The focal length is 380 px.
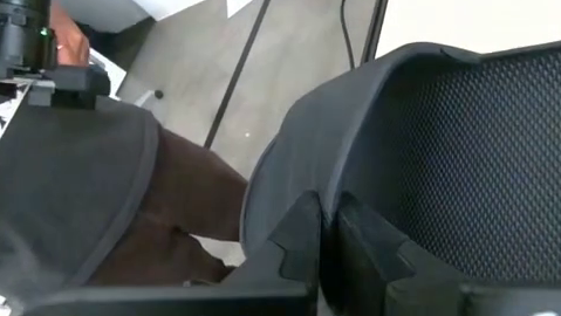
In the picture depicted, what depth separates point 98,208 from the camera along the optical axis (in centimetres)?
61.1

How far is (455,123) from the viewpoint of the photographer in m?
0.141

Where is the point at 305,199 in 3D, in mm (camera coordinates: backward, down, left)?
(-98, 11, -6)

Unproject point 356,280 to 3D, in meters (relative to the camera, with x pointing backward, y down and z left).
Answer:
(-0.075, 0.024, -0.015)

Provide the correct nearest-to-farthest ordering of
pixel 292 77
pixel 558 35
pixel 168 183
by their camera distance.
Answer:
pixel 558 35 < pixel 168 183 < pixel 292 77

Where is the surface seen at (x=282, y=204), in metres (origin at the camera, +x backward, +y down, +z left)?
(-0.128, 0.015, -0.001)

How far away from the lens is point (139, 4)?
13.249 ft

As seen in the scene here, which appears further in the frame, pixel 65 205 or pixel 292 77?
pixel 292 77

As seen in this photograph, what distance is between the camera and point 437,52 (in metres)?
0.128

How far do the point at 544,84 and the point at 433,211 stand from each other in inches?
2.38

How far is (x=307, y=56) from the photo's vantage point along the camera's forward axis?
2361 mm

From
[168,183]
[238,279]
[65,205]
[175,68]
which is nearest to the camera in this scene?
[238,279]

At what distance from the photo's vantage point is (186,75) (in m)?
3.304

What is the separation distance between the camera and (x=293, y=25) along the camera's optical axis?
8.676 ft

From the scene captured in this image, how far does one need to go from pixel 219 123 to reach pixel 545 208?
2.550 meters

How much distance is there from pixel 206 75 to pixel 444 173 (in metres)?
3.080

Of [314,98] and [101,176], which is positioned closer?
[314,98]

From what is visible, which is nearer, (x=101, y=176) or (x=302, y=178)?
(x=302, y=178)

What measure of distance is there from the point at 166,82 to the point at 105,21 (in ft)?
5.045

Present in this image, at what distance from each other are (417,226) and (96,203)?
57.8 centimetres

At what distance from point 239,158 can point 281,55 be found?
78.1 cm

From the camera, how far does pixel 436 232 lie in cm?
14.2

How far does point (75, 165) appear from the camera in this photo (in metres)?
0.587
